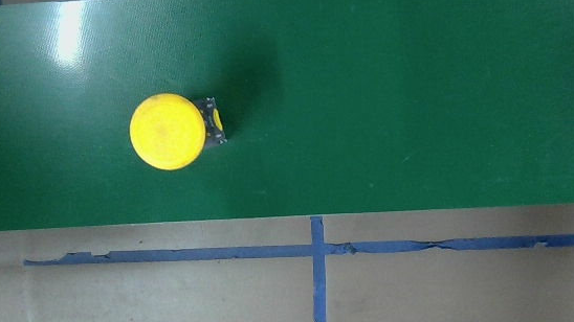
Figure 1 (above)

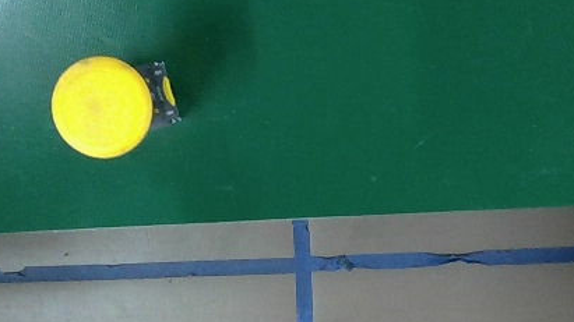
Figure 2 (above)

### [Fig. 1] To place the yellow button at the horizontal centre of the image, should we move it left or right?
right

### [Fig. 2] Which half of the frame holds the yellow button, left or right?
left

